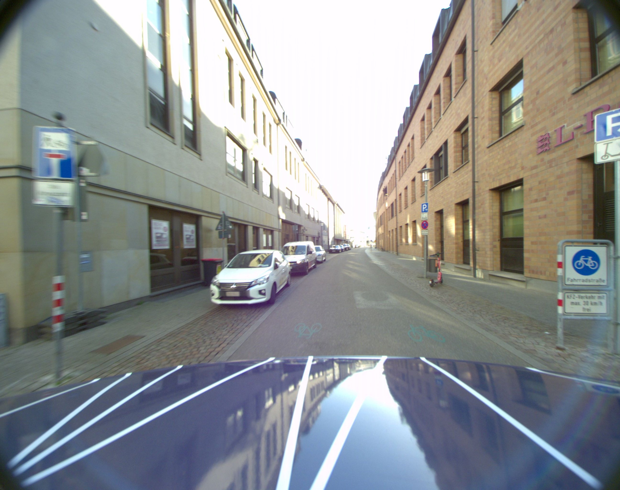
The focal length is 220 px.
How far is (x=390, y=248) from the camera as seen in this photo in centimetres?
3470

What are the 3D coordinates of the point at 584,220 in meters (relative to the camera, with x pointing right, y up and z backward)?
(6.72, 0.67, -5.35)

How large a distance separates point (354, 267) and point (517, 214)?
373 inches

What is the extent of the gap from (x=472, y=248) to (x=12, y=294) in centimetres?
1363

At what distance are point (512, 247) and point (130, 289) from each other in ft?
39.8

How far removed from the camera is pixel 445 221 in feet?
41.5

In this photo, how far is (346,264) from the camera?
1779 cm

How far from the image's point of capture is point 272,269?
644 centimetres

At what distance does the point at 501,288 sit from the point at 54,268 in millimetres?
12188

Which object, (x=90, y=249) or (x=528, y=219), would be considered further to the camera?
(x=528, y=219)

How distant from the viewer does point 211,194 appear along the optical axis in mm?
9063

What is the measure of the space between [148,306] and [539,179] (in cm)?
1173

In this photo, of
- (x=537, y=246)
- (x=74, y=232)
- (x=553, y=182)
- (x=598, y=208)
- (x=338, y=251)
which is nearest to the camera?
(x=74, y=232)

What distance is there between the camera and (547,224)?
6.14 metres

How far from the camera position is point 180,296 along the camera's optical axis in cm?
727

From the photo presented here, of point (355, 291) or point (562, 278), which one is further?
point (355, 291)

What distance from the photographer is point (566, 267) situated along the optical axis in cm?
308

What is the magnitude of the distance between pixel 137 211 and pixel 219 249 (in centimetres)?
398

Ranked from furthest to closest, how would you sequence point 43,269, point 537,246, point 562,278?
1. point 537,246
2. point 43,269
3. point 562,278

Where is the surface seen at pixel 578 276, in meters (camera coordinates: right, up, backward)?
(3.77, -0.41, -3.08)

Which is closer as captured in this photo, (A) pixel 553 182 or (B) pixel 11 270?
(B) pixel 11 270

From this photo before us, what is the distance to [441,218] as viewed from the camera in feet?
46.4

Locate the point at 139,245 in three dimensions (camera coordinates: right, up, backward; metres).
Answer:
(-4.61, 0.04, -5.84)
